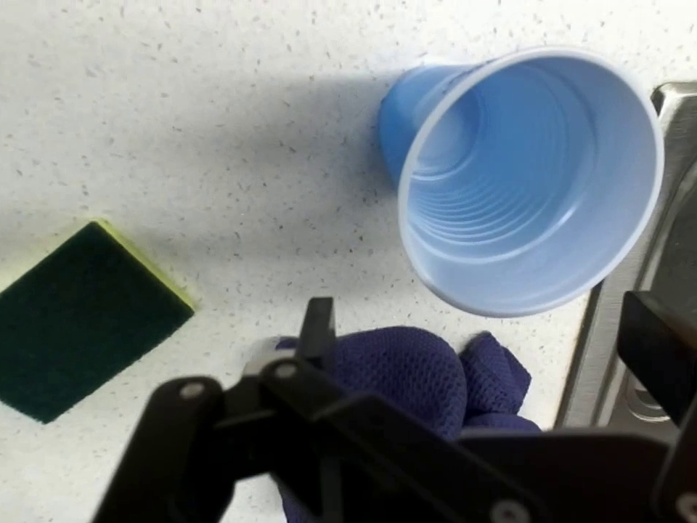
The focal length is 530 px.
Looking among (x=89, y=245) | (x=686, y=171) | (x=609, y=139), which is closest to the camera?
(x=609, y=139)

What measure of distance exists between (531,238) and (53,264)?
0.738ft

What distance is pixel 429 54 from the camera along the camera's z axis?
0.260 metres

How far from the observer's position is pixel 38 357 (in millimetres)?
283

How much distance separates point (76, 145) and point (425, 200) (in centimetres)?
17.0

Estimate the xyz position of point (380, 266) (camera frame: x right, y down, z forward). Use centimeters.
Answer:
(1.9, 0.3, 30.9)

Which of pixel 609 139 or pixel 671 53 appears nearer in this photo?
pixel 609 139

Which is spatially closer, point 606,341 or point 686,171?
point 686,171

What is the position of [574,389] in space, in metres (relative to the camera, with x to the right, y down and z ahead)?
(0.162, 0.092, 0.371)

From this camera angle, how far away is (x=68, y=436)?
332 millimetres

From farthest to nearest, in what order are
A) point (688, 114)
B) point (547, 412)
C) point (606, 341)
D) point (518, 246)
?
point (547, 412) → point (606, 341) → point (688, 114) → point (518, 246)

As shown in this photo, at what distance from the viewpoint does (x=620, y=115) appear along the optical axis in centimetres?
17.4

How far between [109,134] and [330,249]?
0.124m

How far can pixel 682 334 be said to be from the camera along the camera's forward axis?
4.90 inches

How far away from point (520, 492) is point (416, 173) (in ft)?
0.752

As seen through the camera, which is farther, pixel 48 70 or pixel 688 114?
pixel 688 114

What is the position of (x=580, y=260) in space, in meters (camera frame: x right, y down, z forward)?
(0.089, 0.000, 0.198)

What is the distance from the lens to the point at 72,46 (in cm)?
24.0

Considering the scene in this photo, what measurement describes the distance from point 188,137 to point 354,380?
172 mm

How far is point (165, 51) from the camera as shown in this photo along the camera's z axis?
24.5 centimetres

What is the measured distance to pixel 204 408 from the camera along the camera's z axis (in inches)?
4.04

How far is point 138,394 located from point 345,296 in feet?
0.452

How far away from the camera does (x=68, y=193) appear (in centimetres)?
26.8
